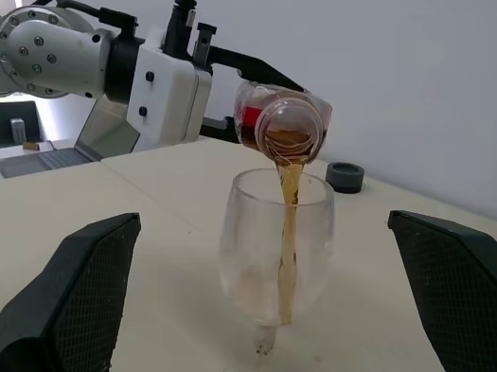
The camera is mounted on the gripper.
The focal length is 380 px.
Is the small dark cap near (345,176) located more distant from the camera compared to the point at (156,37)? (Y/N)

Y

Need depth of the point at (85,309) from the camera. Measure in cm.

6.5

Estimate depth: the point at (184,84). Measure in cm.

21.1

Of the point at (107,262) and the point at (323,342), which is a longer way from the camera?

point at (323,342)

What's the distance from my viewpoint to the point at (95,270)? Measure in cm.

7.0

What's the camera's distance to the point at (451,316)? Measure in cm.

7.7

